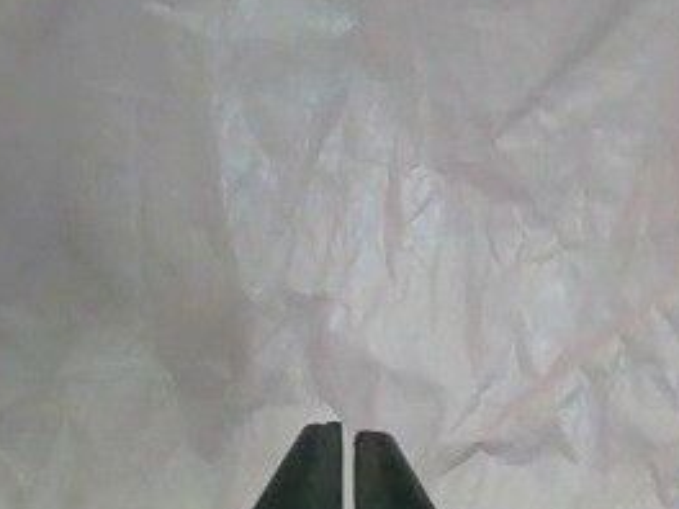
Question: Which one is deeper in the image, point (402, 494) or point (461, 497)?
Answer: Point (461, 497).

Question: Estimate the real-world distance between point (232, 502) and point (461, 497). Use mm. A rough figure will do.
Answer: 49 mm.

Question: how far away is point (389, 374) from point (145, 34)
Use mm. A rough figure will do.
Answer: 77 mm.

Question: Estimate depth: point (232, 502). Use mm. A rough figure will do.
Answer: 202 mm.

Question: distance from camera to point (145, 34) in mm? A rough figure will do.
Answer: 191 mm.

